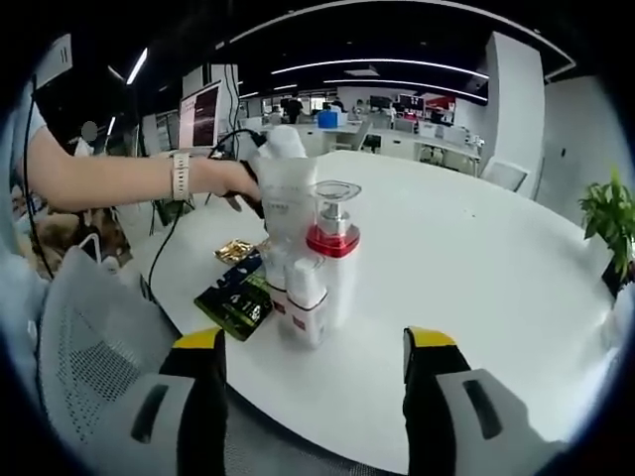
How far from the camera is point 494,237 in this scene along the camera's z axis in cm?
37.1

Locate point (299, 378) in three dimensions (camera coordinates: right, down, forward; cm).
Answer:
(-1.7, 14.3, 17.9)

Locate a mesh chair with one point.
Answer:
(84, 337)

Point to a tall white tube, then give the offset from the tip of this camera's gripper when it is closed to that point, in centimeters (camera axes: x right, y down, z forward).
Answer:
(284, 202), offset (-3.8, -8.6, 4.9)

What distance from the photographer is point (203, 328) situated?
0.740ft

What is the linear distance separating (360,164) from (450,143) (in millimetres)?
2344

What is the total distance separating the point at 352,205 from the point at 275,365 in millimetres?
405

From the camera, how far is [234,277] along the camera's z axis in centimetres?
30.3

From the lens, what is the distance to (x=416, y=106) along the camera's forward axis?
3.57 metres

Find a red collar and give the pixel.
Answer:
(332,243)

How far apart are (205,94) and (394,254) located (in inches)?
27.80

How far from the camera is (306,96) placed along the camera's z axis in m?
4.59

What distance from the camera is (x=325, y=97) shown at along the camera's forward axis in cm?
459.9

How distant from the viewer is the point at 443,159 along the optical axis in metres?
3.58

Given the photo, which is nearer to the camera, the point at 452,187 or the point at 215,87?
the point at 215,87

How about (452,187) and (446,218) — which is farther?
(452,187)

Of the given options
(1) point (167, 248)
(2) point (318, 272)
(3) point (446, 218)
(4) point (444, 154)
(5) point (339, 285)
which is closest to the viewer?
(2) point (318, 272)

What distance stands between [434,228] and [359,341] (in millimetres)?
319

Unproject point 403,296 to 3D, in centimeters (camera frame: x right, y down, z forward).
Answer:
(12.2, 8.0, 26.6)

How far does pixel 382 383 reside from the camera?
0.17 meters
